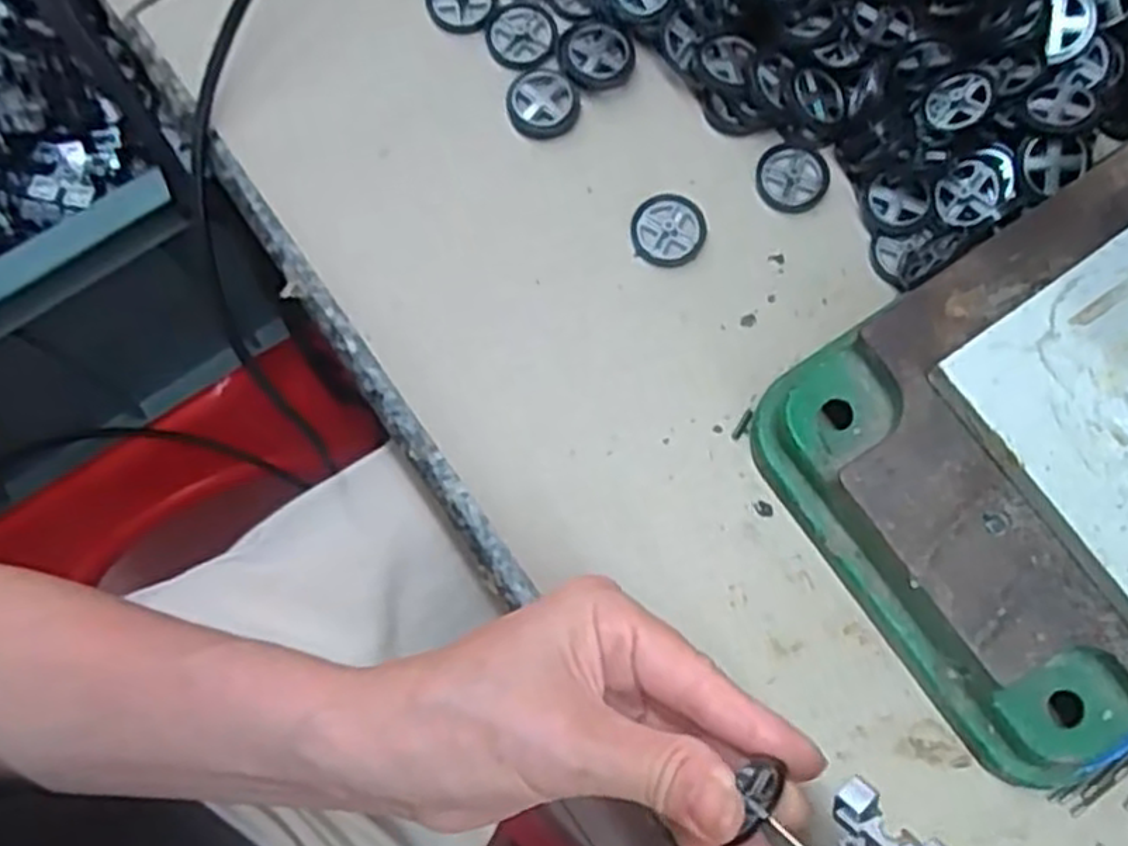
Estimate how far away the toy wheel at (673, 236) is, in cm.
34.7
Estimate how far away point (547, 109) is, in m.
0.352
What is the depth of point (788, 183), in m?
0.351
